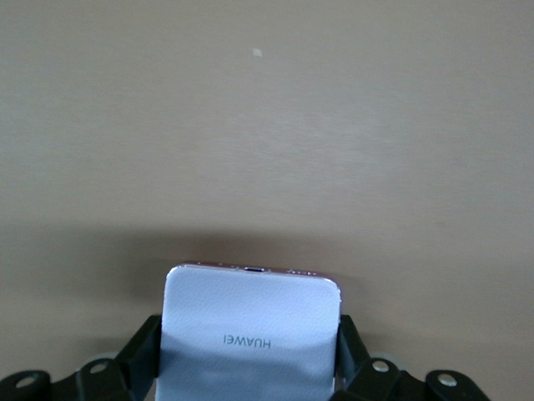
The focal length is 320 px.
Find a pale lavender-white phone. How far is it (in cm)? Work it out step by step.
Position in the image: (249, 333)
Edge pixels: (162, 330), (336, 343)
Span in the image = √((336 - 162)² + (343 - 330)²) = 174 px
True span ≈ 7.0 cm
Depth = focal length × true span / span in the image = 320 × 7.0 / 174 = 12.9 cm
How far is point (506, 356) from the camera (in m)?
0.159
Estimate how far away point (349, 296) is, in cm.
15.5
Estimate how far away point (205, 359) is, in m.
0.129
